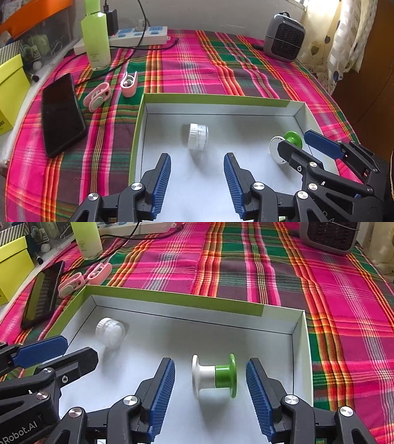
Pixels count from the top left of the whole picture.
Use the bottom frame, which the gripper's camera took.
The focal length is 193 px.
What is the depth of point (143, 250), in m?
0.311
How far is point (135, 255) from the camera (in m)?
0.296
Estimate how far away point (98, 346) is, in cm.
17.9
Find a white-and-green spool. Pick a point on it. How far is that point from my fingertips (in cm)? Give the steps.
Where the fingertips would meet: pixel (210, 367), depth ≈ 12.9 cm
White-and-green spool: pixel (215, 376), depth ≈ 13.1 cm
Forward = object depth − fingertip depth = 13.1 − 12.9 = 0.2 cm
Right of the fingertips ≈ 0.4 cm
Down from the fingertips ≈ 0.7 cm
Straight-line distance = √(forward² + right² + down²) = √(0.2² + 0.4² + 0.7²) = 0.8 cm
